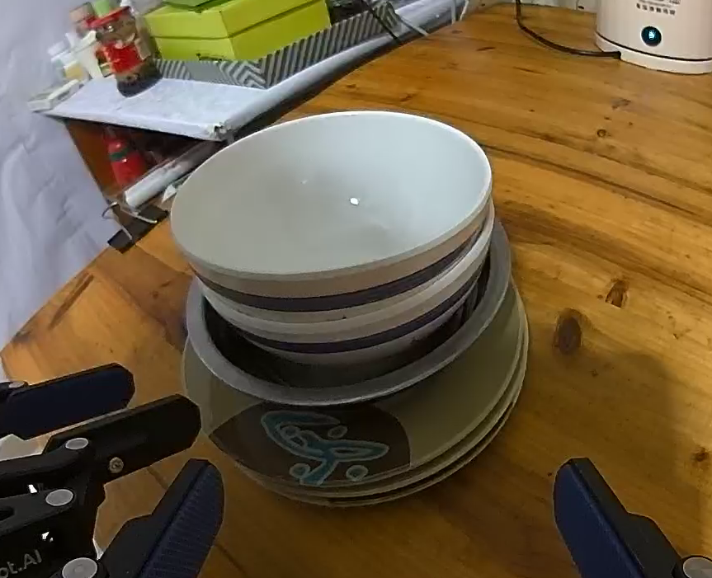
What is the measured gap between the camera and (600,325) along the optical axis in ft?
0.739

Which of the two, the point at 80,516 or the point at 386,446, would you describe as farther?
the point at 386,446

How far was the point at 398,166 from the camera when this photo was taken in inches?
7.91

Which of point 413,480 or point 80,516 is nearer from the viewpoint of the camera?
point 80,516

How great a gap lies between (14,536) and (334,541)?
131 mm

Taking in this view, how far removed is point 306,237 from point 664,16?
444 mm

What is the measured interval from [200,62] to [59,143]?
2.006 feet

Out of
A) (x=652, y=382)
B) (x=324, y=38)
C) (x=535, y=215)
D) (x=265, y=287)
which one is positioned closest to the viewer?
(x=265, y=287)

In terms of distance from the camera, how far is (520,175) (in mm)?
322

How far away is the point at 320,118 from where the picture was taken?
0.702 ft

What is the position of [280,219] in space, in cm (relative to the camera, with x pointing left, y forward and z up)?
(3.0, 19.7, 2.7)

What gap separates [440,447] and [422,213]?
0.278ft

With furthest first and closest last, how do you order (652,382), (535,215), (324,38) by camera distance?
(324,38) → (535,215) → (652,382)

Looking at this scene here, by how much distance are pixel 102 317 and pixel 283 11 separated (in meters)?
0.429

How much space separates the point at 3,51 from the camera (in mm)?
796

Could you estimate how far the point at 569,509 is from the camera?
9.9 centimetres

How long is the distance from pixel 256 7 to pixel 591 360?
0.527 meters

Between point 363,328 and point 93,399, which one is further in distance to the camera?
point 93,399

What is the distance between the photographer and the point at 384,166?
0.669 feet

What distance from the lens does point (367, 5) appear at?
0.585 metres

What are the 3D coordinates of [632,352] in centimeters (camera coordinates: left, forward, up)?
(-12.9, 21.1, -2.8)

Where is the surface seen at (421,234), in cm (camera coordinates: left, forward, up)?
(-2.3, 17.9, 2.0)

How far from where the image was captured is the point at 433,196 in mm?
185
